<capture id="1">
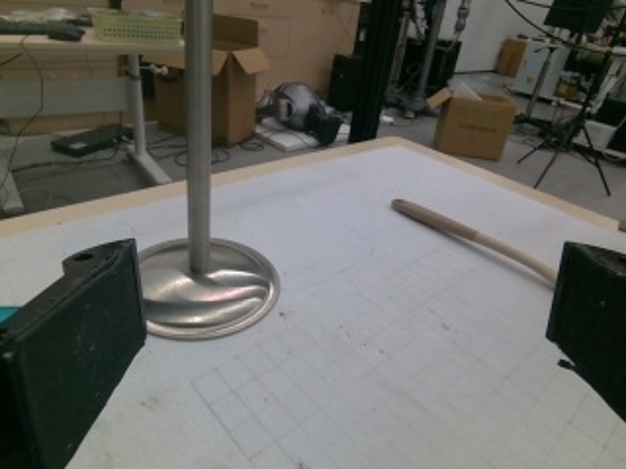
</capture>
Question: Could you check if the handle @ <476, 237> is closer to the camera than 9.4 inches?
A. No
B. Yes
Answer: A

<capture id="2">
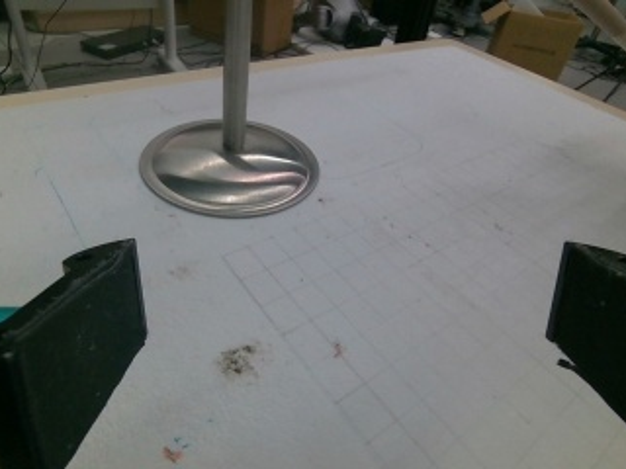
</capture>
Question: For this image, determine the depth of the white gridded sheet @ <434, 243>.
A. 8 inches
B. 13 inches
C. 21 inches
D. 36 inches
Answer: B

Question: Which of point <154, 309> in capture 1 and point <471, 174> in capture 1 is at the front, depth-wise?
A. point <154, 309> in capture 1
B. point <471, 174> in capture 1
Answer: A

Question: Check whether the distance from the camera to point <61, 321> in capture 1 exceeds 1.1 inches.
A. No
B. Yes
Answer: B

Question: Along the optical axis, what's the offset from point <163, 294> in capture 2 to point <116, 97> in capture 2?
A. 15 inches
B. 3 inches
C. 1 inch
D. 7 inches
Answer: D

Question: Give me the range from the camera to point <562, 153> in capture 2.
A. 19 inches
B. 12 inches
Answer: A

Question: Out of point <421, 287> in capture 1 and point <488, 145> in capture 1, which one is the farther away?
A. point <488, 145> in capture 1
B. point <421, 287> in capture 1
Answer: A

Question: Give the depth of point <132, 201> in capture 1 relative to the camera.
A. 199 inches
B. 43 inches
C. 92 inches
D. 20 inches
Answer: D

